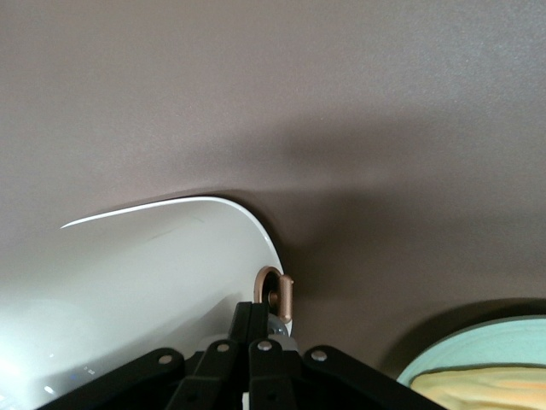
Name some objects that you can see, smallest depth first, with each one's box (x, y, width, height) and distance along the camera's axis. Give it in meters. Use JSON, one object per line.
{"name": "yellow cloth", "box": [410, 367, 136, 43], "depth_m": 0.195}
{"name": "mint green plate", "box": [398, 315, 148, 71], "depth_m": 0.196}

